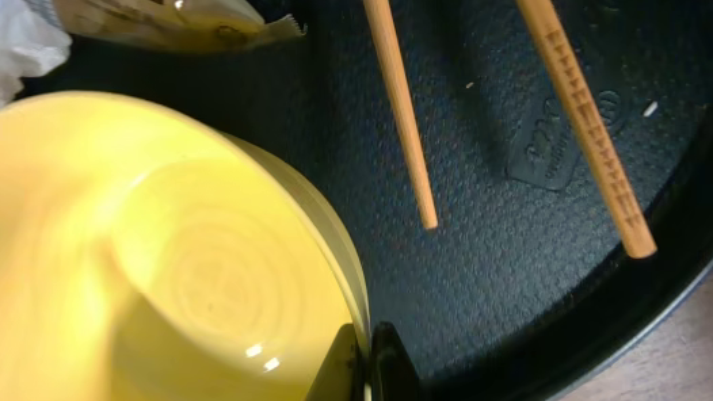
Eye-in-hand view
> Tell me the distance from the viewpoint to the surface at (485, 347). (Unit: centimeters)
Around 18.3 cm
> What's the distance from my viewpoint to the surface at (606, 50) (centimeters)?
Around 15.5 cm
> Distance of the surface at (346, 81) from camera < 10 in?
Yes
